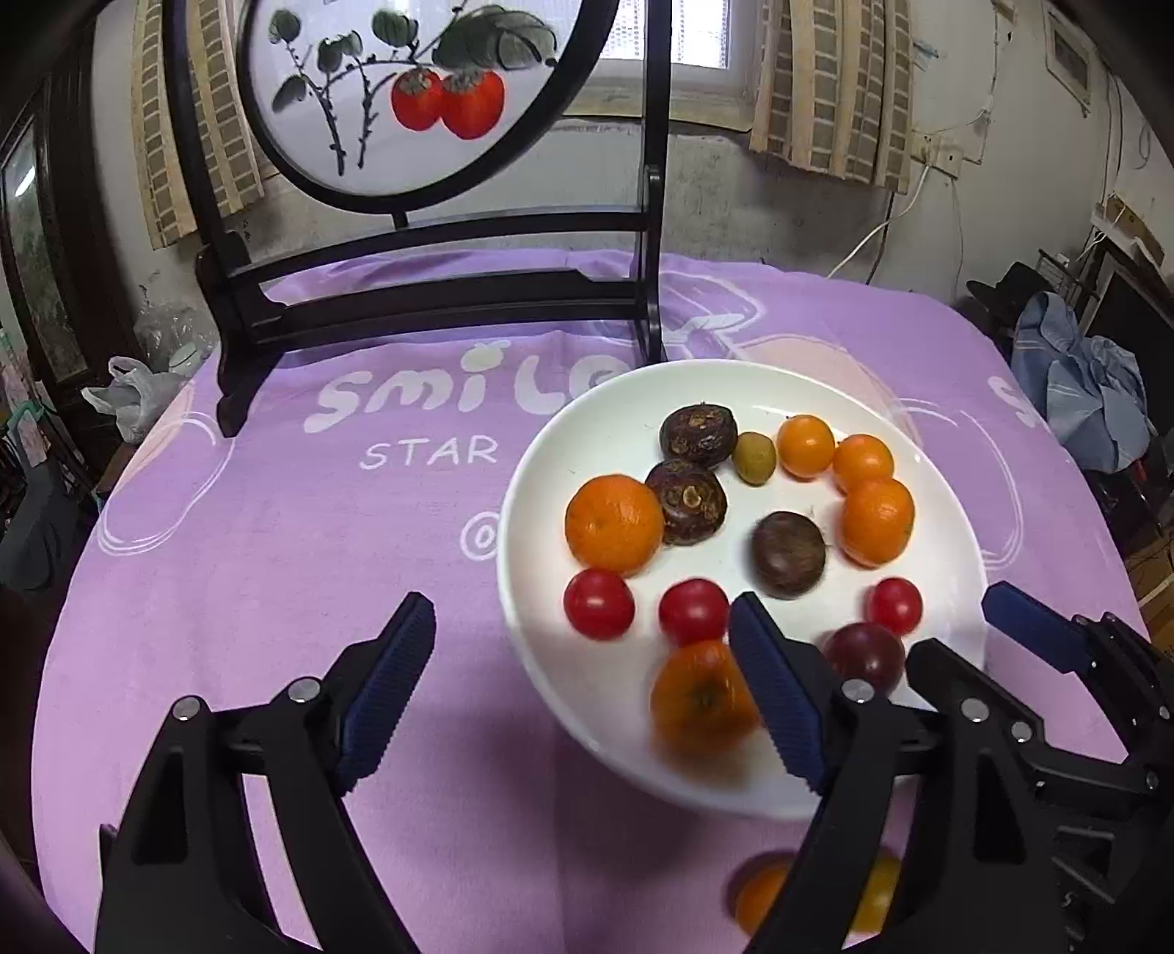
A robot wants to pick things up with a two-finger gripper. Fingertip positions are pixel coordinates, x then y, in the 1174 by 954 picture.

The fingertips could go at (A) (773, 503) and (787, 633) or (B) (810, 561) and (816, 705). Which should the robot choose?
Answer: A

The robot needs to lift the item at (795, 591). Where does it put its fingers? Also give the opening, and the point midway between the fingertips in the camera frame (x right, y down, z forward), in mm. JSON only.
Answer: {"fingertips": [[732, 527], [829, 600]], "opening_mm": 63, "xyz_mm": [99, 40, 204]}

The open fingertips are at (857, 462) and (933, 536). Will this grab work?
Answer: No

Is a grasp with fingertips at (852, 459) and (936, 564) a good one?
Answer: No

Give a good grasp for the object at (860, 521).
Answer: [[823, 496], [905, 578]]

